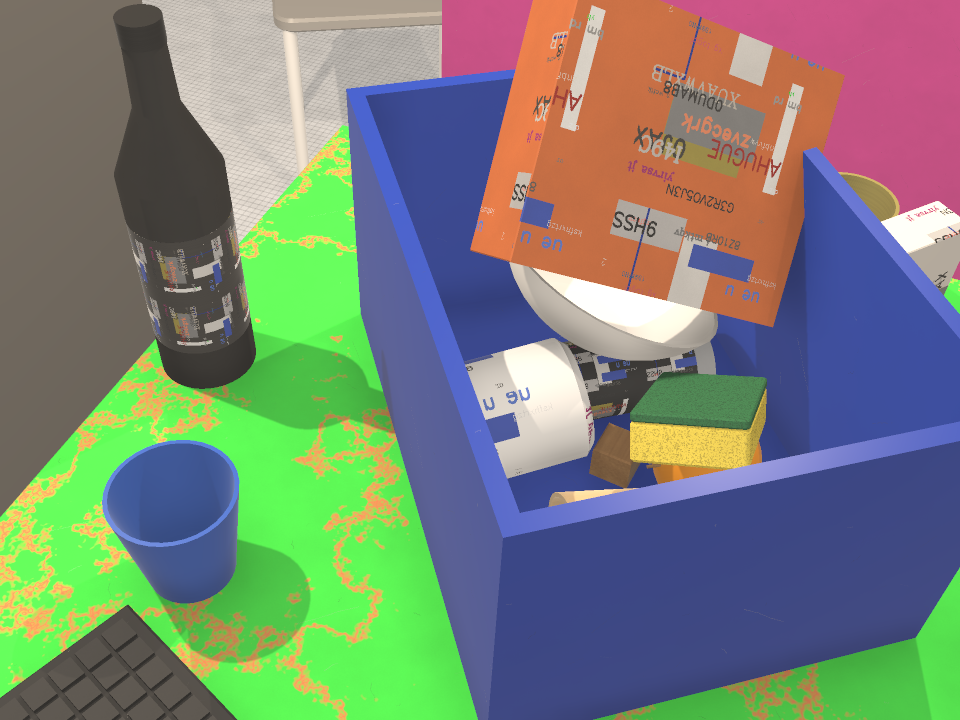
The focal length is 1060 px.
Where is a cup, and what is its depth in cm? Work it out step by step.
Position in the image: (177, 509)
Edge pixels: (170, 441), (170, 600)
Apparent span = 600 − 441 = 159 px
True span ≈ 10.5 cm
Distance = focal length × true span ÷ apparent span = 1060 × 10.5 ÷ 159 = 70.0 cm
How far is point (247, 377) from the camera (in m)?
0.863
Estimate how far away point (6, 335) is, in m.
1.071
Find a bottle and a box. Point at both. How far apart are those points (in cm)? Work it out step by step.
Bottle: at (179, 217), depth ≈ 73.2 cm
Box: at (655, 155), depth ≈ 67.9 cm
Difference across the image ≈ 32.0 cm
Depth difference = 73.2 − 67.9 = 5.3 cm
Total distance = √(difference across the image² + depth difference²) = √(32.0² + 5.3²) = 32.4 cm
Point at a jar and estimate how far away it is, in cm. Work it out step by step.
Position in the image: (534, 405)
Edge pixels: (517, 347), (550, 465)
Apparent span = √((550 − 517)² + (465 − 347)²) = 123 px
True span ≈ 8.3 cm
Distance = focal length × true span ÷ apparent span = 1060 × 8.3 ÷ 123 = 71.5 cm
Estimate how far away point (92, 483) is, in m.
0.783
